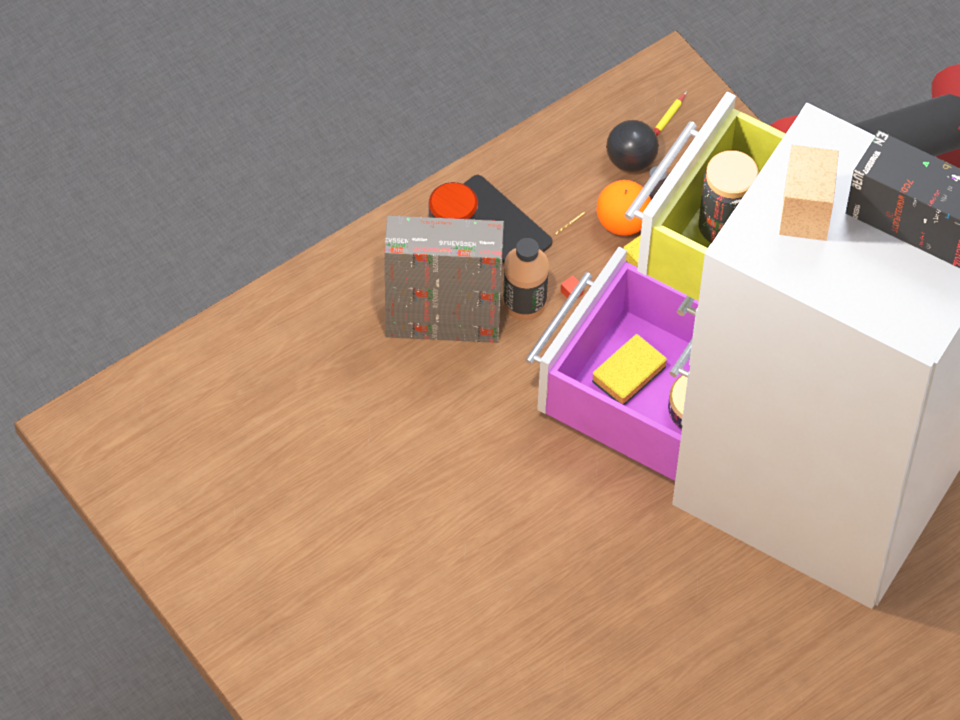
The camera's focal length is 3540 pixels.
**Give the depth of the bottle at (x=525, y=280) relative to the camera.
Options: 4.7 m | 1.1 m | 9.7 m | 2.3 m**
4.7 m

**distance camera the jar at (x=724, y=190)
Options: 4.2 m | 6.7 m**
4.2 m

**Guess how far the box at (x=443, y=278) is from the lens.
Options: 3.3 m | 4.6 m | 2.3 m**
4.6 m

